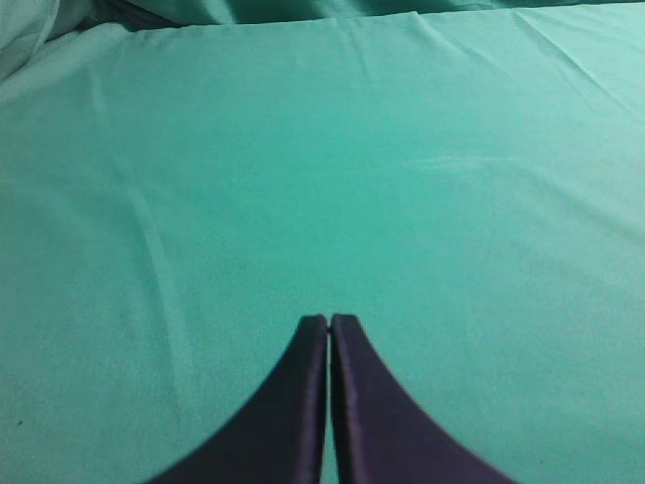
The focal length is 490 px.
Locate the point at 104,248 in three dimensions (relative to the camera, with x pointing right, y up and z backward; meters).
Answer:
(-0.145, -0.015, -0.332)

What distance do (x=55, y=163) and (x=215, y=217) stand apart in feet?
0.487

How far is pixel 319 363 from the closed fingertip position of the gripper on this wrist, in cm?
2.9

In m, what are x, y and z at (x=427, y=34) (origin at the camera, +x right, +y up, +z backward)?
(0.117, 0.212, -0.553)

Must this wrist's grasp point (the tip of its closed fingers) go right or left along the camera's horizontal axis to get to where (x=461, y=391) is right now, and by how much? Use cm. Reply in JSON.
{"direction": "right", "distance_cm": 6.7}

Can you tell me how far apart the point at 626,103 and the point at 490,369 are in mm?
325

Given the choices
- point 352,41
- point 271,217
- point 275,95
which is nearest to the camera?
point 271,217

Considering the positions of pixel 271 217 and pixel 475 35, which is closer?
pixel 271 217

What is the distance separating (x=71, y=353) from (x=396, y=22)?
18.98 inches

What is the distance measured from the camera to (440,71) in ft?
1.624

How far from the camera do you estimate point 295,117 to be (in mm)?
441

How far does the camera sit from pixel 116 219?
1.155 ft

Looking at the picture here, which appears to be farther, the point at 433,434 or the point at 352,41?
the point at 352,41

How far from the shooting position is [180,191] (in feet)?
1.224

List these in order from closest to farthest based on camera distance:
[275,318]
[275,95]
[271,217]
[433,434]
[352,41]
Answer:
[433,434]
[275,318]
[271,217]
[275,95]
[352,41]

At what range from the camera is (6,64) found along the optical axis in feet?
1.587

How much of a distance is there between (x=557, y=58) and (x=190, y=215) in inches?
15.91

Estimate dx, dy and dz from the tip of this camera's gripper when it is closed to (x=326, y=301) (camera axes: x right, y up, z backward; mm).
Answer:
(0, -14, -173)

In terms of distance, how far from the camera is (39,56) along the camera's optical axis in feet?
1.682

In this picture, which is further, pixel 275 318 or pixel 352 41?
pixel 352 41

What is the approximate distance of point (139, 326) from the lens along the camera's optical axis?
287 millimetres

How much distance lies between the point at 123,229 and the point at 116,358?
103 millimetres

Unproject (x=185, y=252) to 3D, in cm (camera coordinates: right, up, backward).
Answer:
(-9.0, -1.8, -32.8)

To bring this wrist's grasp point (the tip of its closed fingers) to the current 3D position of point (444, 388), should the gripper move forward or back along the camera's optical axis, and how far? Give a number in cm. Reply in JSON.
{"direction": "forward", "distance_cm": 13.1}

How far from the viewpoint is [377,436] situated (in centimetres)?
7.0

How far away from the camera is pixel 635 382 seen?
0.252m

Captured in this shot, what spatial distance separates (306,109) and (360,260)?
0.620ft
